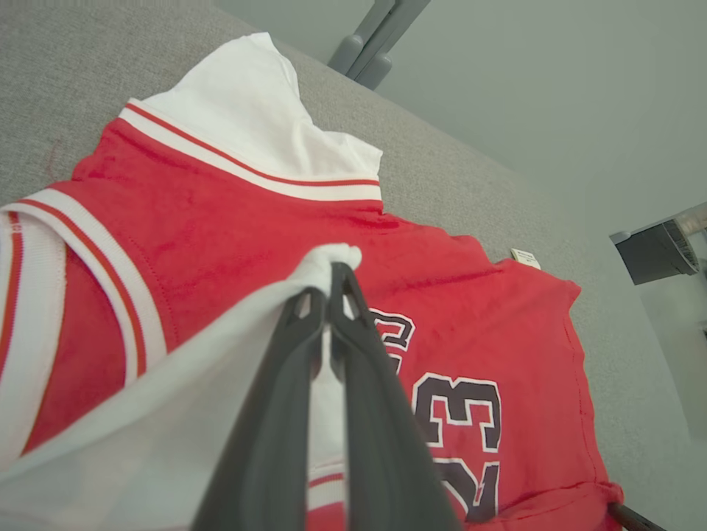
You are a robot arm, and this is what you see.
What distance is pixel (582, 444) from the camera at? about 32.0 cm
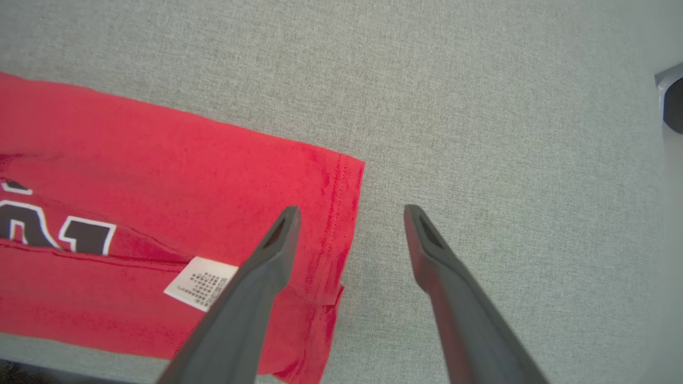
What distance is the white tag at (200, 282) from the camera at? about 14.5 cm
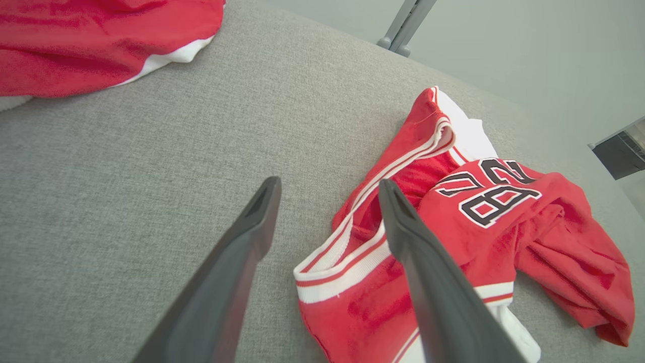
What distance is the red cloth at (101, 46) from the camera at? about 15.7 cm
